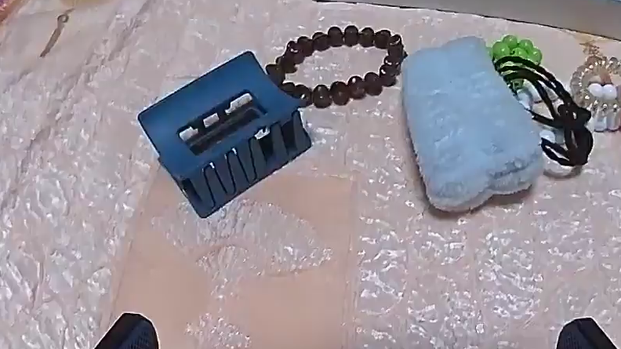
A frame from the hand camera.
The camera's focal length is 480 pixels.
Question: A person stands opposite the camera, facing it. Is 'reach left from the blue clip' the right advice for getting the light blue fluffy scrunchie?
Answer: Yes

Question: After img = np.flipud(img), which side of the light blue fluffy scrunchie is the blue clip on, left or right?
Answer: Left

